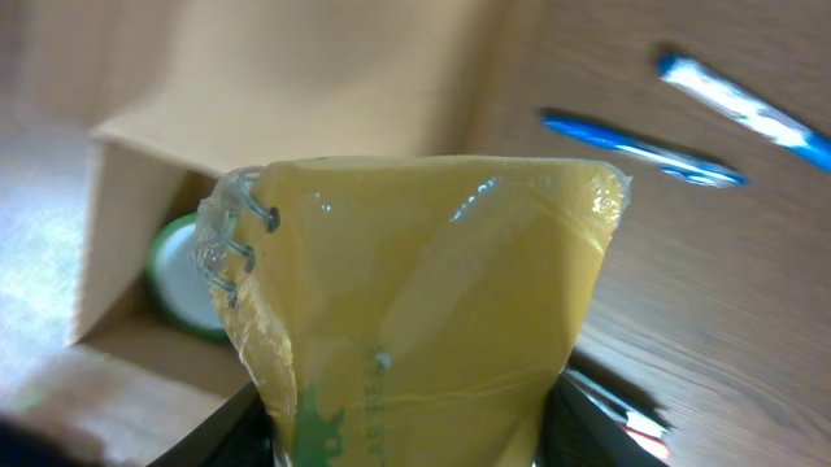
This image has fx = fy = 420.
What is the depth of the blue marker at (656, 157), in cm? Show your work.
Physical size ~ 14.5 cm
Edges: (543, 121), (741, 185)
Size in the image = sqrt((741 - 543)**2 + (185 - 121)**2) = 208 px
Distance = focal length * physical size / size in the image = 420 * 14.5 / 208 = 29.3 cm
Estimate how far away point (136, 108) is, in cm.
22.0
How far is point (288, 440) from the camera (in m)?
0.073
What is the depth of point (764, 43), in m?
0.274
